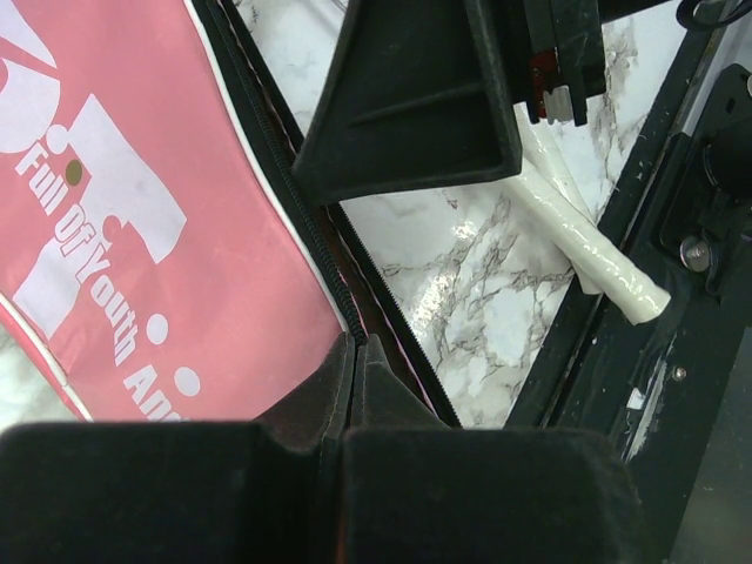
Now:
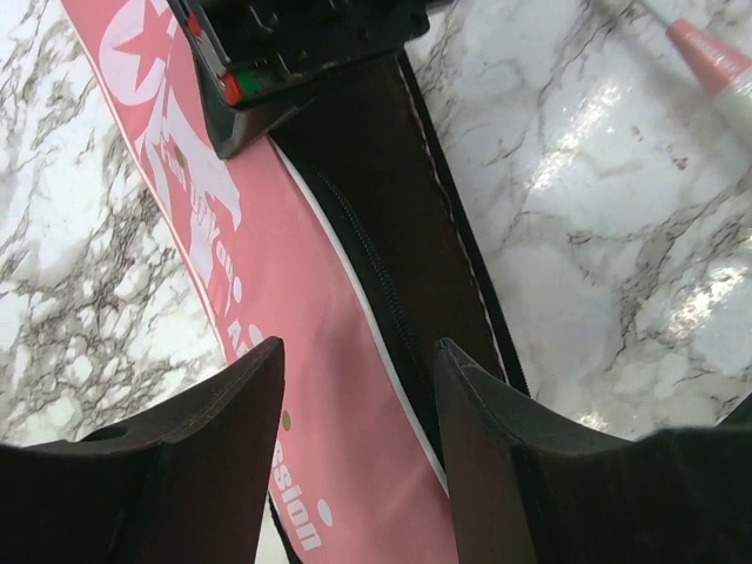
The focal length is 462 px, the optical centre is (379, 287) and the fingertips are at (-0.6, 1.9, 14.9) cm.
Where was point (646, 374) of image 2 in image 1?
[461, 378]
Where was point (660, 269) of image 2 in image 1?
[455, 289]
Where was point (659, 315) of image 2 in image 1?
[461, 327]
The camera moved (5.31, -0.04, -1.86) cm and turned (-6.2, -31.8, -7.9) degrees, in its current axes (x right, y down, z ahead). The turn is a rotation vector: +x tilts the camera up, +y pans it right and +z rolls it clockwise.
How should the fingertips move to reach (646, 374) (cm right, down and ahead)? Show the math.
In image 1: (461, 378)
Lens distortion: small
Corrected for the turn = (461, 378) rotated by (6.2, 31.8, 7.9) degrees = (770, 380)
Parallax in x = 770 - 646 = 124 px
Pixels from centre = 770 - 379 = 391 px
Depth = (focal length * move right - pixels from centre * move ahead) / parallax = (462 * 5.31 - 391 * (-1.86)) / 124 = (2453.22 - (-727.26)) / 124 = 3180.48 / 124 = 25.6 cm
Right of the camera: about 15.0 cm
Down from the camera: about 4.9 cm
From the fingertips = (right, down, depth) - fingertips = (15.0, 4.9, 25.6) - (-0.6, 1.9, 14.9) = (15.6, 3.0, 10.7) cm
Between the fingers? no
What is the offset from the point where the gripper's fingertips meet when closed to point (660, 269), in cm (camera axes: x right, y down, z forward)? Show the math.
In image 1: (455, 289)
Lens distortion: small
Corrected for the turn = (455, 289) rotated by (6.2, 31.8, 7.9) degrees = (786, 266)
Parallax in x = 786 - 660 = 126 px
Pixels from centre = 786 - 379 = 407 px
Depth = (focal length * move right - pixels from centre * move ahead) / parallax = (462 * 5.31 - 407 * (-1.86)) / 126 = (2453.22 - (-757.02)) / 126 = 3210.24 / 126 = 25.5 cm
Right of the camera: about 15.7 cm
Down from the camera: about -1.0 cm
From the fingertips = (right, down, depth) - fingertips = (15.7, -1.0, 25.5) - (-0.6, 1.9, 14.9) = (16.3, -2.9, 10.6) cm
Between the fingers? no
